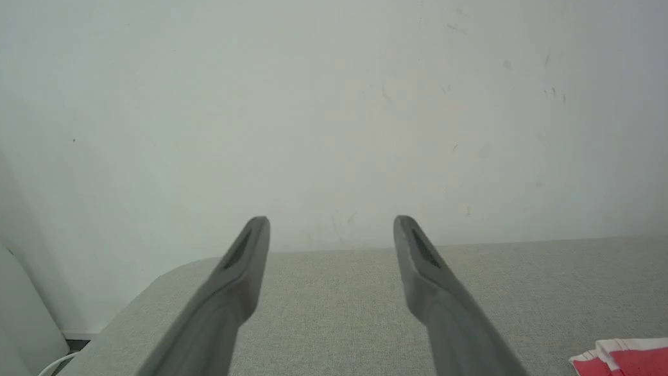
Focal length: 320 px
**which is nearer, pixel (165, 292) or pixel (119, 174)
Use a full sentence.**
Out of pixel (165, 292) and pixel (119, 174), closest to the camera is pixel (165, 292).

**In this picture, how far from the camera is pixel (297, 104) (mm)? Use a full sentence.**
Relative to the camera, pixel (297, 104) sits at a depth of 536 millimetres.

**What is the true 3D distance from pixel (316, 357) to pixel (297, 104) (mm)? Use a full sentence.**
In the real scene, pixel (316, 357) and pixel (297, 104) are separated by 388 millimetres, point to point.

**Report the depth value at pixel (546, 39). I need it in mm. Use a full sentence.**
From the lens, pixel (546, 39) is about 457 millimetres away.

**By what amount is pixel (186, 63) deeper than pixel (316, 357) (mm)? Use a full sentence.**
Taking pixel (316, 357) as the reference, pixel (186, 63) is farther away by 236 millimetres.

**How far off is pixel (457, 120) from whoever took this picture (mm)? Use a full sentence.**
The camera is separated from pixel (457, 120) by 520 millimetres.

